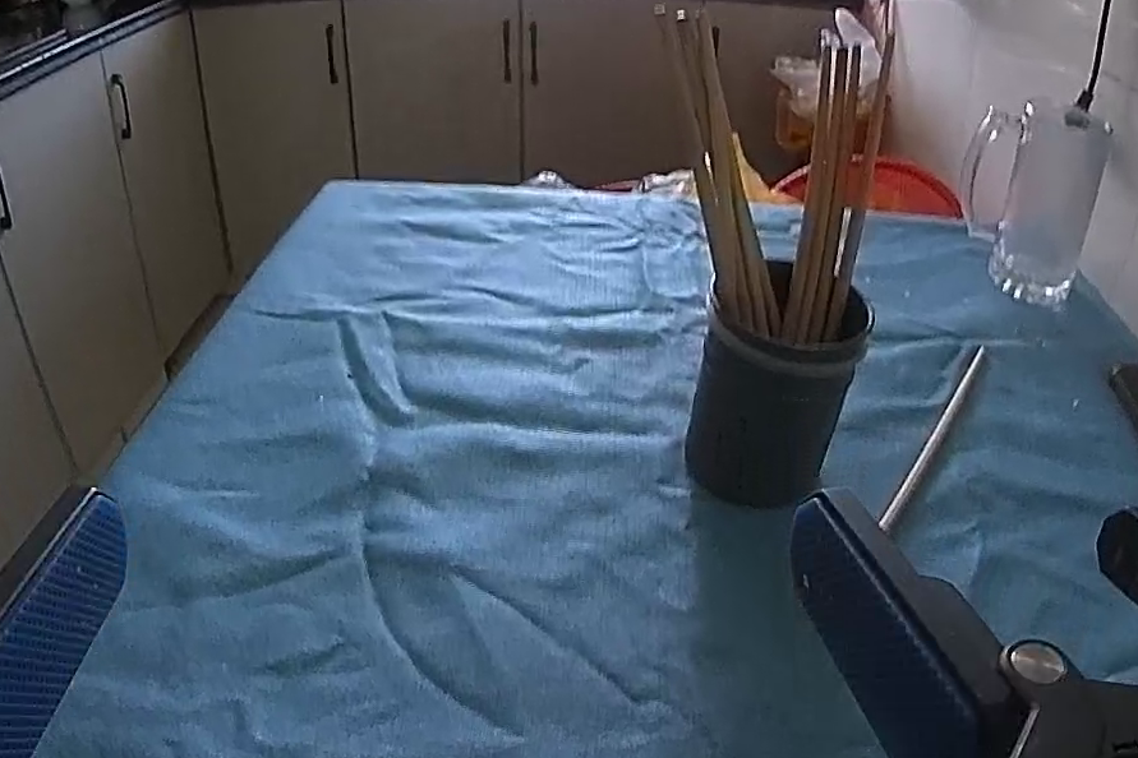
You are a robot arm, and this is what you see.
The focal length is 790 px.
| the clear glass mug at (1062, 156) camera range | 47.1cm |
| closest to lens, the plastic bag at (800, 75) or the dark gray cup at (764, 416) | the dark gray cup |
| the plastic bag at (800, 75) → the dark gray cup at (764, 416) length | 115.4cm |
